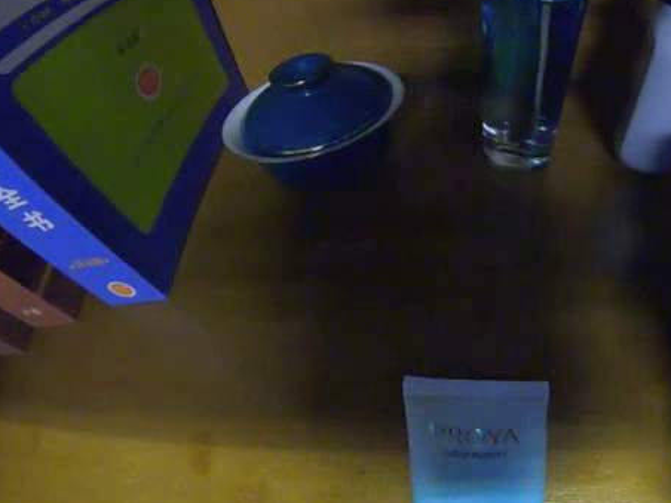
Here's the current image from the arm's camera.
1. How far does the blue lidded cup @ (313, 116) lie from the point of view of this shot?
7.5in
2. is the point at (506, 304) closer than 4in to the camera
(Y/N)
N
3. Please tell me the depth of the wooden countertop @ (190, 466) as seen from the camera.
6.5in
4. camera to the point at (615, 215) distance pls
7.4in
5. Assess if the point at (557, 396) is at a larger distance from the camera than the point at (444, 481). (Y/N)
Y
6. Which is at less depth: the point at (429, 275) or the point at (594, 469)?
The point at (594, 469)
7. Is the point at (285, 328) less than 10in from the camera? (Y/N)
Y
